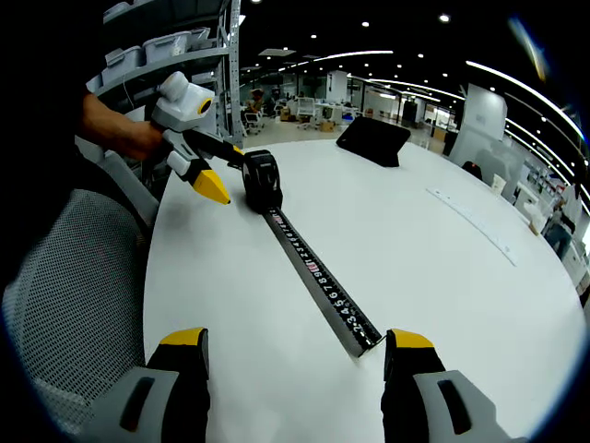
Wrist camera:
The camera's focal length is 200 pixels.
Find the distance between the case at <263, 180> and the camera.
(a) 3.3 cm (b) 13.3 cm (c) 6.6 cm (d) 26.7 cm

d

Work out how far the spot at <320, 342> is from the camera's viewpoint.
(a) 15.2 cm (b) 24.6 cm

a

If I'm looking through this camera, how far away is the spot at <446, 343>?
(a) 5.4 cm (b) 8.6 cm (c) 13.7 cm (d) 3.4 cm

c

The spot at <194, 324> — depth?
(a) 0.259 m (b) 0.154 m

b

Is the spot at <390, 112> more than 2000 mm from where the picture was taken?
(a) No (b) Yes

b

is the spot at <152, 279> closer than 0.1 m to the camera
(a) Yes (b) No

b

